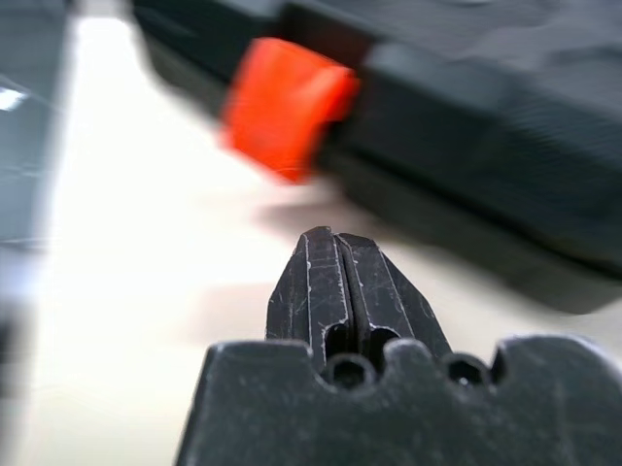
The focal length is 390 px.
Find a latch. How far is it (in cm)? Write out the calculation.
Position in the image: (283, 104)
Edge pixels: (256, 163), (312, 51)
Apparent span = √((312 - 256)² + (163 - 51)²) = 125 px
True span ≈ 3.7 cm
Distance = focal length · true span / apparent span = 390 · 3.7 / 125 = 11.5 cm
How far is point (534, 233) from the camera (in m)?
0.108
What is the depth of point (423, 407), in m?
0.043
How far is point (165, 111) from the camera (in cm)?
18.4
